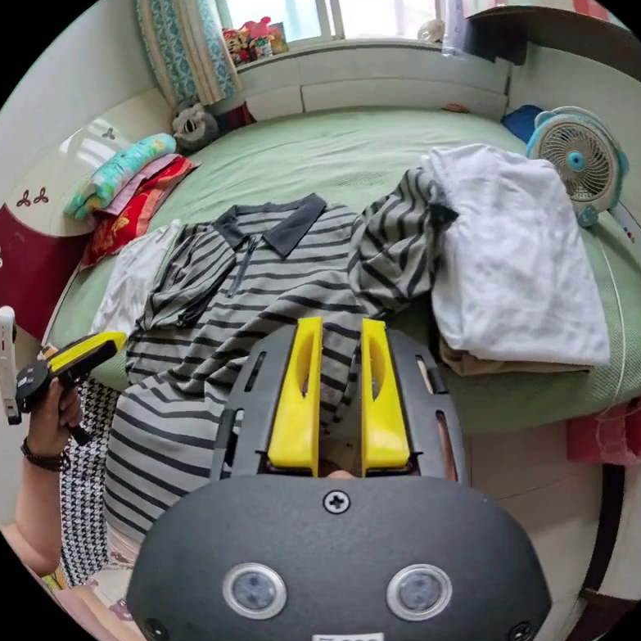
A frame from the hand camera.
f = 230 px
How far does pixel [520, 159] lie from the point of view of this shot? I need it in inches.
Its depth is about 11.4 in.

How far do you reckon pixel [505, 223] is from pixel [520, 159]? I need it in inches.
About 10.1 in apart.

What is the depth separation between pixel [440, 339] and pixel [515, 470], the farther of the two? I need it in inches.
It's 10.6 in deeper.

